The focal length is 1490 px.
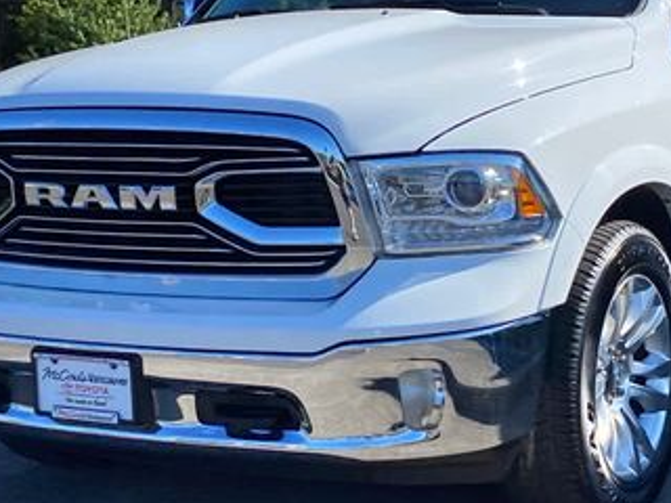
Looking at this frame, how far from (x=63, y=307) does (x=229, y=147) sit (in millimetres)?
617

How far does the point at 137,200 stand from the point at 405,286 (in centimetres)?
76

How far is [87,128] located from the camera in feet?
13.1

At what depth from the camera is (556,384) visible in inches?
153

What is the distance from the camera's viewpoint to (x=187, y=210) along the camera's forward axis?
152 inches

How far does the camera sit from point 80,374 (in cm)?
392

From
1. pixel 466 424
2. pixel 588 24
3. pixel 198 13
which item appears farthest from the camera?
pixel 198 13

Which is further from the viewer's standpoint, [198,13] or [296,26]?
[198,13]

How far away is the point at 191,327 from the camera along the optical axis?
375cm

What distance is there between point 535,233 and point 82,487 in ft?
6.85

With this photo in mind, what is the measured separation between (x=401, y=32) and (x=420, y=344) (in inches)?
47.8

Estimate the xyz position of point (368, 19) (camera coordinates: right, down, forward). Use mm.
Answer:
(102, -728, 4689)

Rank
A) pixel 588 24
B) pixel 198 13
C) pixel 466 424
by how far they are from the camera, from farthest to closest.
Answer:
1. pixel 198 13
2. pixel 588 24
3. pixel 466 424

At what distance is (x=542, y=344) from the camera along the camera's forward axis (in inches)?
150

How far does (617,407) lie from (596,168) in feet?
2.35

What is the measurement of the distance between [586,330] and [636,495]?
671 millimetres

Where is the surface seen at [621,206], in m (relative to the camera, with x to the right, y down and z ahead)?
(0.85, -0.13, 4.41)

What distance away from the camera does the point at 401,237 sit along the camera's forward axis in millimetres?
3717

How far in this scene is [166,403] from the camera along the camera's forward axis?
3826mm

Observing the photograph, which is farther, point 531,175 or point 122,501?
point 122,501

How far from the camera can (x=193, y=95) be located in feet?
12.7

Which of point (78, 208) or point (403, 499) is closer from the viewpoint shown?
point (78, 208)

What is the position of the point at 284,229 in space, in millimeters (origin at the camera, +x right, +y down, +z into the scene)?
(-128, -56, 3781)
